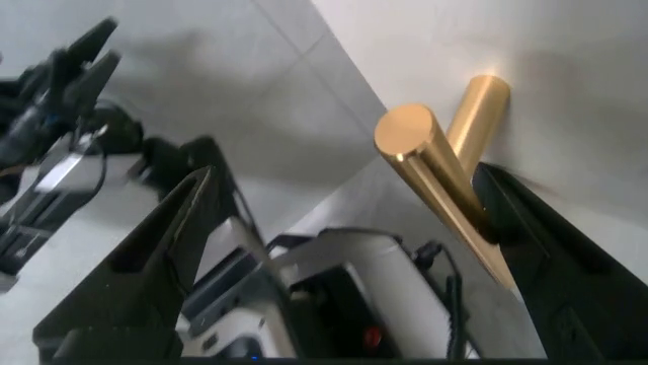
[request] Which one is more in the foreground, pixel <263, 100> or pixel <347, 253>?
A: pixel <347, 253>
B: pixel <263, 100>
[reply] A
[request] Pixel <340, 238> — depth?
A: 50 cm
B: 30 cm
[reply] A
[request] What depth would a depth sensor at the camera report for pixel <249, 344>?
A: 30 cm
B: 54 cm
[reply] A
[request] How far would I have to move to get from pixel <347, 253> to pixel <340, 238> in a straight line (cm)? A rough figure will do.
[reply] 3 cm
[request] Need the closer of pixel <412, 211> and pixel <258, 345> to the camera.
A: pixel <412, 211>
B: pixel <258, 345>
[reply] B
